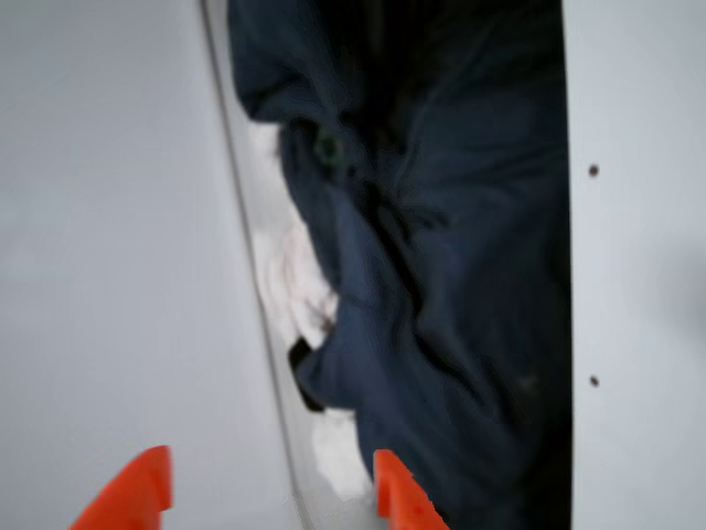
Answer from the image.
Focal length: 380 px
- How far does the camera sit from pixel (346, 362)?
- around 72.6 centimeters
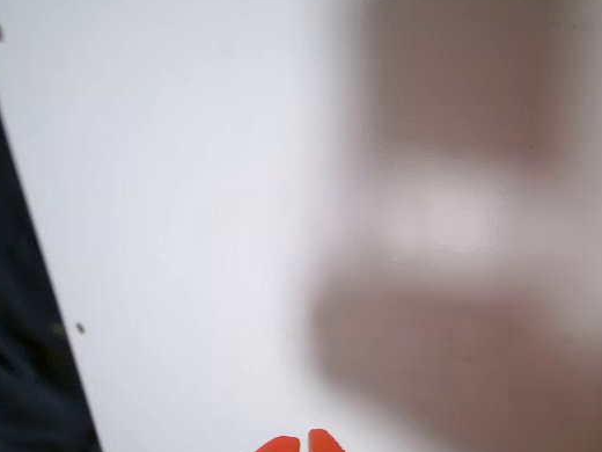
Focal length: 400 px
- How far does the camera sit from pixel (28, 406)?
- around 41.3 centimeters
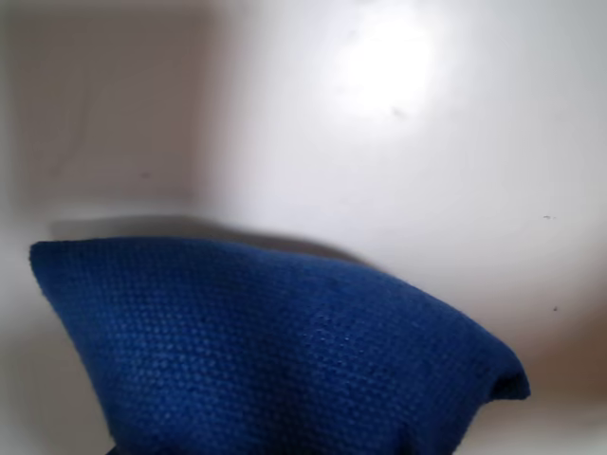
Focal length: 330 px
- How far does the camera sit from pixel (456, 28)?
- around 9.5 centimeters
